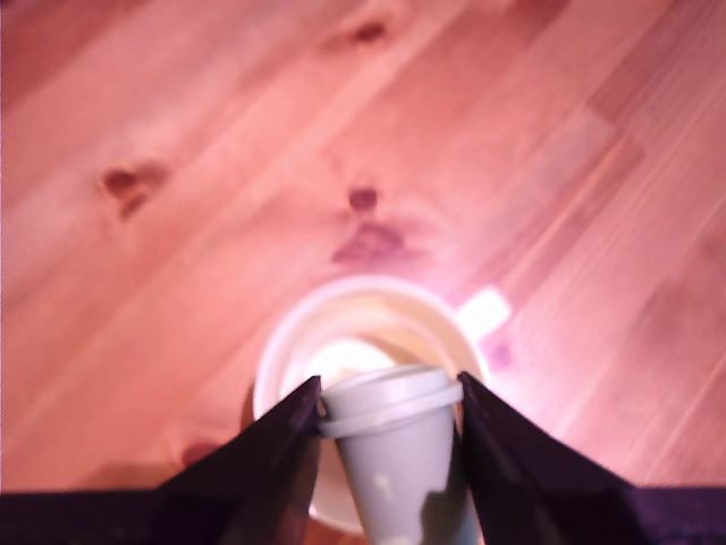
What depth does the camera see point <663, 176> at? 0.282 m
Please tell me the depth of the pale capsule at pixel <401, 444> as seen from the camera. 0.104 m
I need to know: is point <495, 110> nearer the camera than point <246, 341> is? no
